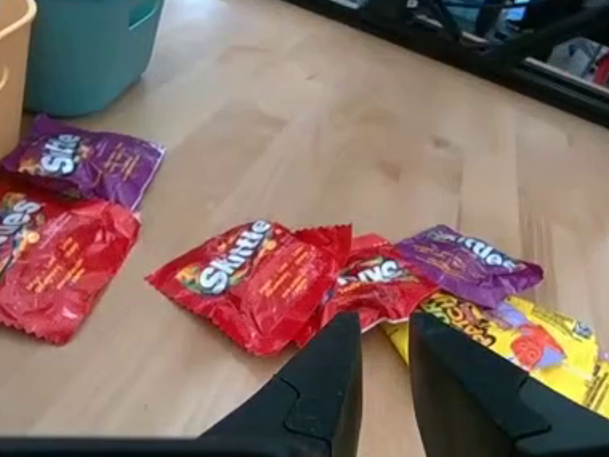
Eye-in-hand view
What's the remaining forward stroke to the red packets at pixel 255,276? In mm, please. The red packets at pixel 255,276 is 124 millimeters ahead.
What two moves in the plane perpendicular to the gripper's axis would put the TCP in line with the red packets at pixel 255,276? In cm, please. It's 4.9 centimeters left and 3.8 centimeters down in the gripper's frame.
